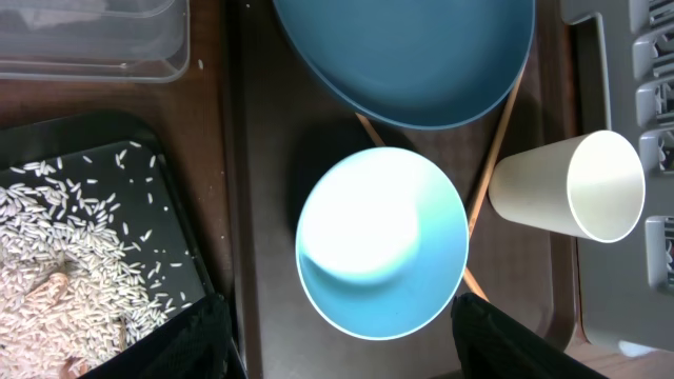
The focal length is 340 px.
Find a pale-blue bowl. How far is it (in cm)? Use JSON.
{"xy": [377, 303], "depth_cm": 23.7}
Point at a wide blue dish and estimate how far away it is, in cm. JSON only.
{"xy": [419, 59], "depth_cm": 27.6}
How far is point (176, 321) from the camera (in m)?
0.076
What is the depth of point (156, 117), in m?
0.212
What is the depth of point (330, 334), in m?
0.248
